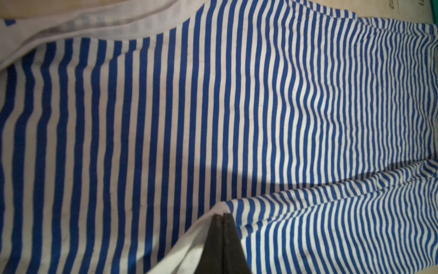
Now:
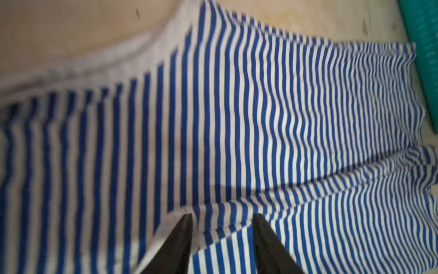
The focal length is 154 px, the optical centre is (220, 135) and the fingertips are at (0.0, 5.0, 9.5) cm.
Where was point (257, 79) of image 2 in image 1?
[278, 46]
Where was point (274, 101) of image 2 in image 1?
[294, 71]
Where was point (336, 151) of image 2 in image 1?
[351, 127]
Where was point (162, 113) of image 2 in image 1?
[186, 72]
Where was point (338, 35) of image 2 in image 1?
[362, 9]
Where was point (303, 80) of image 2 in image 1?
[324, 53]
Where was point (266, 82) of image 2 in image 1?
[287, 51]
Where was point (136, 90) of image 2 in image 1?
[162, 46]
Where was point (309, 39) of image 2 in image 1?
[333, 10]
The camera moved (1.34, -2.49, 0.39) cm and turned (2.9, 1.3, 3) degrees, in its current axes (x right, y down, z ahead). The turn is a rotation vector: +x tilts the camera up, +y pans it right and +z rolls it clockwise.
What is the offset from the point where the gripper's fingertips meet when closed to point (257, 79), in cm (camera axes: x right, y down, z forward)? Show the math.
Match in image 1: (278, 46)
Lens distortion: small, but non-square pixels can throw off triangulation
Depth by eye ≈ 15.5 cm
Right of the camera ≈ 3.7 cm
Down from the camera ≈ -5.3 cm
From the fingertips = (right, down, depth) - fingertips = (3.7, -5.3, 15.5) - (0.0, 5.0, 9.5) = (3.7, -10.3, 6.0) cm
If I closed now, would that point be between the fingertips? no
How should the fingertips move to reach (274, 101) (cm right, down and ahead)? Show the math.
Match in image 1: (294, 71)
Lens distortion: small
Without the rotation = (294, 71) rotated by (-2.9, -1.3, -3) degrees = (285, 77)
Shift in y = 77 - 101 = -24 px
Pixels from centre = 77 - 135 = -58 px
Depth = (focal length · move down - pixels from centre · move ahead) / shift = (154 · (-2.49) - (-58) · 0.39) / (-24) = (-383.46 - (-22.62)) / (-24) = -360.84 / (-24) = 15.0 cm
Right of the camera ≈ 5.2 cm
Down from the camera ≈ -3.1 cm
From the fingertips = (right, down, depth) - fingertips = (5.2, -3.1, 15.0) - (0.0, 5.0, 9.5) = (5.2, -8.1, 5.5) cm
If I closed now, would that point be between the fingertips? no
